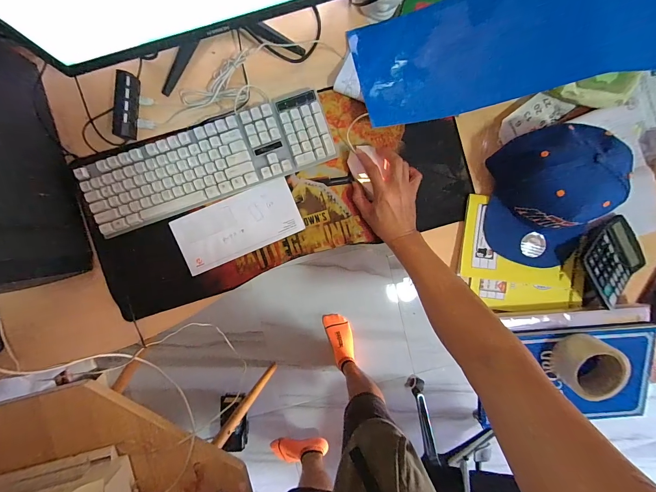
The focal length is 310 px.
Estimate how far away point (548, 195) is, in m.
0.445
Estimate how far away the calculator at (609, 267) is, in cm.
55.3
